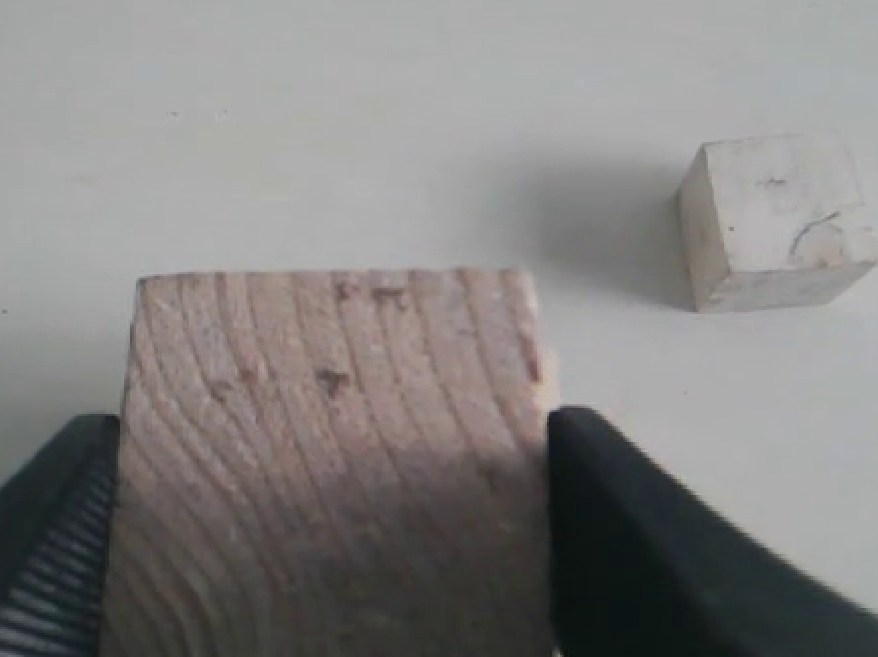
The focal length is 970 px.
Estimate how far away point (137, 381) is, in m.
0.110
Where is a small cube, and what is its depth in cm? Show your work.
Location: (772, 214)
Endpoints: (683, 232), (865, 212)
Span in pixels = sqrt((865 - 683)**2 + (232 - 212)**2) = 183 px
True span ~ 5.1 cm
Distance from the camera = focal length * true span / span in pixels = 970 * 5.1 / 183 = 27.0 cm
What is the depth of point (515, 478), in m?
0.101
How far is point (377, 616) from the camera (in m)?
0.096
